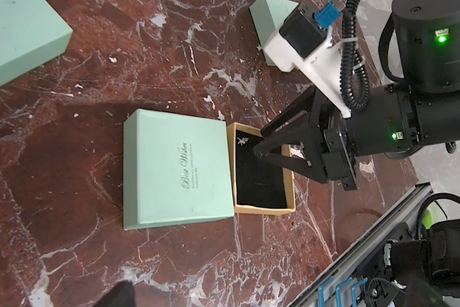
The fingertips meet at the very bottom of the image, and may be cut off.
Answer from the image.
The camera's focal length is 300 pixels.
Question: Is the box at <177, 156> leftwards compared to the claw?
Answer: Yes.

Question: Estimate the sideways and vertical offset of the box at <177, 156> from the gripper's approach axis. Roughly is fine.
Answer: Left 8 centimeters, down 6 centimeters.

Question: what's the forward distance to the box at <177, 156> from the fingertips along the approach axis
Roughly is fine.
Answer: 17 centimeters.

